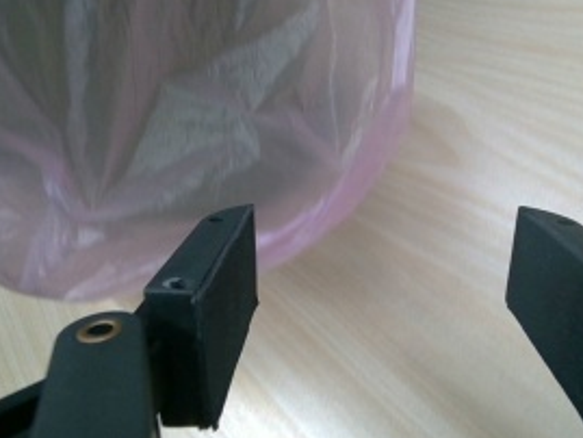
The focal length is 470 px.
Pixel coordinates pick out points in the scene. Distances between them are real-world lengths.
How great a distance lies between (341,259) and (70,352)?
15.6cm

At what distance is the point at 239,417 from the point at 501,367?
0.336ft

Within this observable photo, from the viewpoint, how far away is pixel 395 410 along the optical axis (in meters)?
0.169

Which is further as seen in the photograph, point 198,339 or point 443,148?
point 443,148

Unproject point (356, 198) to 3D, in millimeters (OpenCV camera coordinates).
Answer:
(32, -10, 224)

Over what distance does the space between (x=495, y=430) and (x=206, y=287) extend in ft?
0.418

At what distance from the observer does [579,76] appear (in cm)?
21.2

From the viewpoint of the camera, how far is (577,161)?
0.190m

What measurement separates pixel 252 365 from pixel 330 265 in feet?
0.176

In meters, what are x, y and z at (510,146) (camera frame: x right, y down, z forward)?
(0.101, -0.033, 0.207)

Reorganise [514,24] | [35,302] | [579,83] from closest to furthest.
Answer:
[579,83], [514,24], [35,302]

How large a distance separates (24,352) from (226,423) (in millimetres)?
130

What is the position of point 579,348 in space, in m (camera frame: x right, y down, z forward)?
(0.048, 0.021, 0.074)

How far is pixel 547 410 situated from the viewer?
0.149 m

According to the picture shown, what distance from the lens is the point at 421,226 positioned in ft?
0.671

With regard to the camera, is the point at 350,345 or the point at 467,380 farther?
the point at 350,345

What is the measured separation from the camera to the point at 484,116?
22.2 cm

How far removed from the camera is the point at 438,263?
19.2 centimetres

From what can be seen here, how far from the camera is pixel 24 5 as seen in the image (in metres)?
0.170

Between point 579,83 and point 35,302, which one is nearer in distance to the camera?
point 579,83

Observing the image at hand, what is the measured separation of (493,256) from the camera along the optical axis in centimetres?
18.3

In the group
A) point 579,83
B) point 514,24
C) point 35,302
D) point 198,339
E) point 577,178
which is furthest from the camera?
point 35,302

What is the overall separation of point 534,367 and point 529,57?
159 mm
